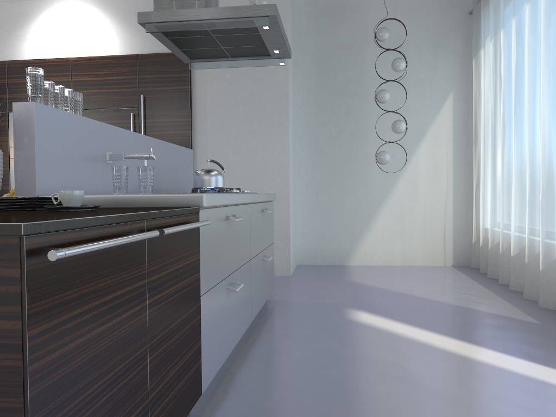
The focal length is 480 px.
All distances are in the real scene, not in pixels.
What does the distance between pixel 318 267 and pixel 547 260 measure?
109 inches

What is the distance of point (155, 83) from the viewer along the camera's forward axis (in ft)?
17.7

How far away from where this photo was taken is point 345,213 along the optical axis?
6.09m

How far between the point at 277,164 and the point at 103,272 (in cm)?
423

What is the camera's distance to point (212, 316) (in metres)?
2.12

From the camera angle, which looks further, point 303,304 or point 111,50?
point 111,50

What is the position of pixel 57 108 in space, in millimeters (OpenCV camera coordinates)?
(-1023, -466, 2238)

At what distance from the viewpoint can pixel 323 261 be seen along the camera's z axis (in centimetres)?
614

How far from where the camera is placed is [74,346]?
102 cm

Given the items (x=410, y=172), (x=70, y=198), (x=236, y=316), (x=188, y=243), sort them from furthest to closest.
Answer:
1. (x=410, y=172)
2. (x=236, y=316)
3. (x=188, y=243)
4. (x=70, y=198)

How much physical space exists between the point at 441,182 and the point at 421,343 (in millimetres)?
3454

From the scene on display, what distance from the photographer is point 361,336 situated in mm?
3034

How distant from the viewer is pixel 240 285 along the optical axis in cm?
251

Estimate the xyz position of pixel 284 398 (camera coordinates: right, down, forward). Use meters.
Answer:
(0.03, 0.84, 2.13)

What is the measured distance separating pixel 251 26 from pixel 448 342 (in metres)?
2.31

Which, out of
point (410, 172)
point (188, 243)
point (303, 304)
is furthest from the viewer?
point (410, 172)

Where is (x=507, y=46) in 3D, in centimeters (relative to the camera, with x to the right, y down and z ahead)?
(216, -152, 453)

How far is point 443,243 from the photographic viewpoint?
5.95 meters

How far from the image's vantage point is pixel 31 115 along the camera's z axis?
2015 millimetres

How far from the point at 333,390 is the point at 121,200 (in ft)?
4.16

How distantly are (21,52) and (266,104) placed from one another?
298 cm

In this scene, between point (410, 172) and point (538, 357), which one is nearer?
point (538, 357)

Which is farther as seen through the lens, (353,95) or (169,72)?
(353,95)
